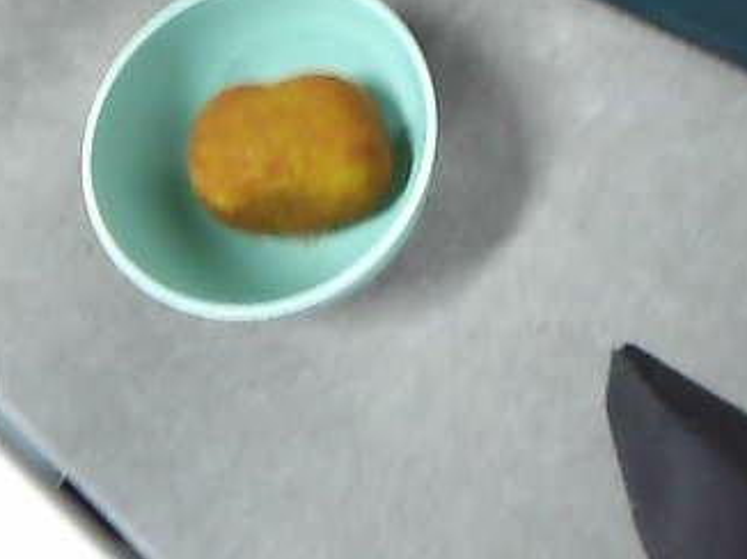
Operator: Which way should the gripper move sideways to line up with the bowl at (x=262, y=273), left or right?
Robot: left
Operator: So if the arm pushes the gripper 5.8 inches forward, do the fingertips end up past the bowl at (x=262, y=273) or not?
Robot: no
